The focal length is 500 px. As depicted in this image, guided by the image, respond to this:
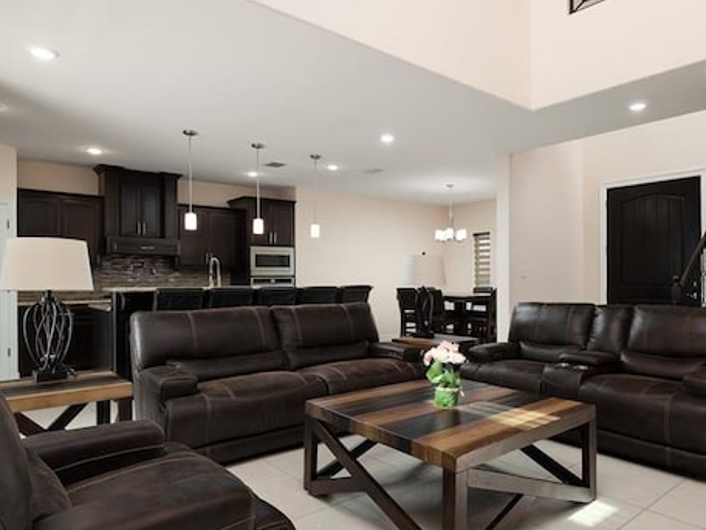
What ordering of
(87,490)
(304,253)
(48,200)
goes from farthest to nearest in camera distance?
(304,253) > (48,200) > (87,490)

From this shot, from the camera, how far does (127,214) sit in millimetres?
7075

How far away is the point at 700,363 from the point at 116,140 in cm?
586

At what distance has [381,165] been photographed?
6.80m

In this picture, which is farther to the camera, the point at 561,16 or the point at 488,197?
the point at 488,197

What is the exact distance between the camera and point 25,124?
525 cm

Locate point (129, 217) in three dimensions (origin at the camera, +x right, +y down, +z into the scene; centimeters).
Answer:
(-297, -62, 708)

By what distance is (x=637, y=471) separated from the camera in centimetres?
280

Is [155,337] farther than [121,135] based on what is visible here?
No

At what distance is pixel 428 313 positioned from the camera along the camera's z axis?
6.20 m

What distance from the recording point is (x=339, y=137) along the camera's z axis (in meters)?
5.50

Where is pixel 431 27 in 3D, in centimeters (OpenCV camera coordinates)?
(59, -175, 370)

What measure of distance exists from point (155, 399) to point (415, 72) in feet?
9.30

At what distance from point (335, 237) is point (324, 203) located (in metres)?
0.61

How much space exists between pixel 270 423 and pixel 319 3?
104 inches

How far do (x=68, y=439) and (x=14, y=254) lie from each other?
3.78 ft

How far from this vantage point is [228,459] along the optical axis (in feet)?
10.3

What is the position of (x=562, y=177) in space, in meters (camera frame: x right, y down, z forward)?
(2.92, -1.21, 6.70)

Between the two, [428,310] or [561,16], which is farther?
[428,310]

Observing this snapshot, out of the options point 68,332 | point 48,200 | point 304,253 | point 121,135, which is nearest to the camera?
point 68,332

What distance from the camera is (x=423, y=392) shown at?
285cm

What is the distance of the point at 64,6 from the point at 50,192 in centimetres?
426

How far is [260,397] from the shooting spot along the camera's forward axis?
10.6ft
